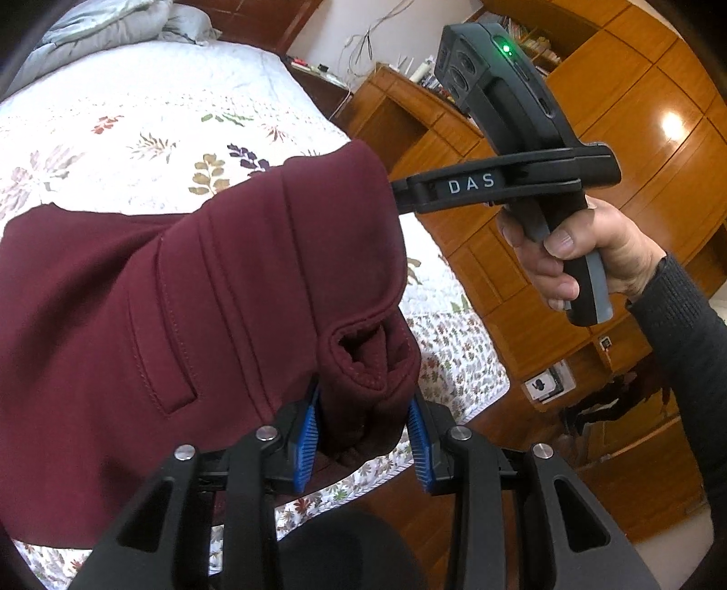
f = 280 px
<question>Say how far pixel (411, 104) is from pixel (236, 95). Report lengths in mm.</question>
<answer>1400 millimeters</answer>
<question>Compared with pixel (567, 237), is pixel (470, 137) farther from the camera? Yes or no?</question>
<answer>Yes</answer>
<question>I'd like the distance from the camera to pixel (411, 104). Report lengths in mm.</question>
<answer>1417 millimeters</answer>
<question>depth from camera for pixel (256, 140)
Report lengths in mm.</question>
<answer>369 millimeters</answer>
<question>Need to know the nearer one: pixel (147, 451) or pixel (196, 206).</question>
<answer>Pixel (147, 451)</answer>
<question>What's the camera depth reading for pixel (236, 95), in mm?</question>
<answer>457 millimeters</answer>
<question>In three-dimensional space, how far apart are pixel (196, 206) and pixel (147, 451), in mm?</question>
<answer>241 millimeters</answer>
